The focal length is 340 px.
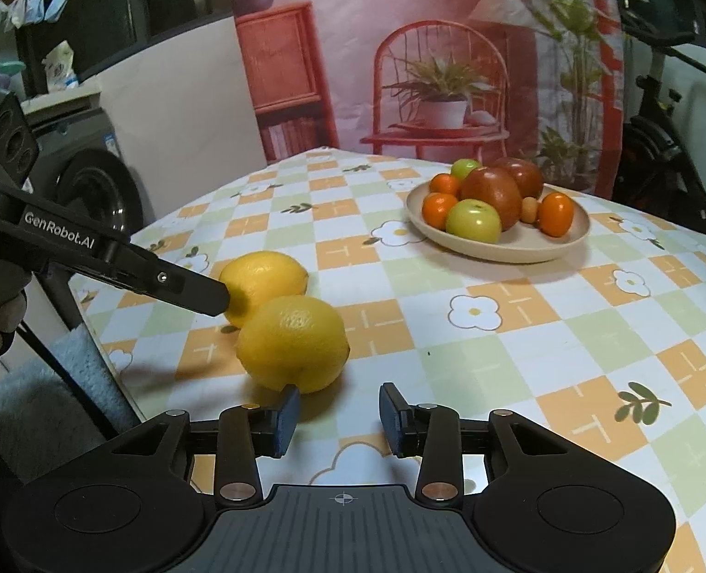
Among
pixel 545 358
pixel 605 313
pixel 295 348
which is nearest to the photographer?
pixel 295 348

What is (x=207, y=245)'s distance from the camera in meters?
0.381

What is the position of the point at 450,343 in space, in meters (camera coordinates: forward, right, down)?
(0.210, 0.062, 0.036)

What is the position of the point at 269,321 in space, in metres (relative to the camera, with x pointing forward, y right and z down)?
(0.162, -0.040, 0.017)

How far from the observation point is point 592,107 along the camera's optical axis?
0.833 m

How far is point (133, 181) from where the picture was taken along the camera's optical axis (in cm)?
109.4

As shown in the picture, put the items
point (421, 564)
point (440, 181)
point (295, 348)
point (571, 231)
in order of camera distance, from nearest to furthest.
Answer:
point (421, 564) < point (295, 348) < point (571, 231) < point (440, 181)

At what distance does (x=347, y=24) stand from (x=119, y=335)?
89.5cm

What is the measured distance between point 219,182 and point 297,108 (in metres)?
0.548

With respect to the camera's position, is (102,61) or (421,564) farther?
(102,61)

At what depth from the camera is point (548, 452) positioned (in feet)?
0.218

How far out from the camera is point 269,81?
0.792 meters

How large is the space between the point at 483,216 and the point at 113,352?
333mm

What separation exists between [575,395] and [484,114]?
3.147 feet

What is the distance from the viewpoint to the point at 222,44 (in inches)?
36.96

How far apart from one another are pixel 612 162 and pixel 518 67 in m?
0.515

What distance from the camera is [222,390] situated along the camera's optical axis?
0.199 meters

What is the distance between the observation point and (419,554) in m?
0.039

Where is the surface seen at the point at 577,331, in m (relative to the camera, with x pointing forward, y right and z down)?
(0.199, 0.155, 0.028)

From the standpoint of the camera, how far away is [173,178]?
1.201m

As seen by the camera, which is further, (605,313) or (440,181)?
(440,181)

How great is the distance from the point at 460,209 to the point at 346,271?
0.111 meters

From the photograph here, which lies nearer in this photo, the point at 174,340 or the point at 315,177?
the point at 174,340
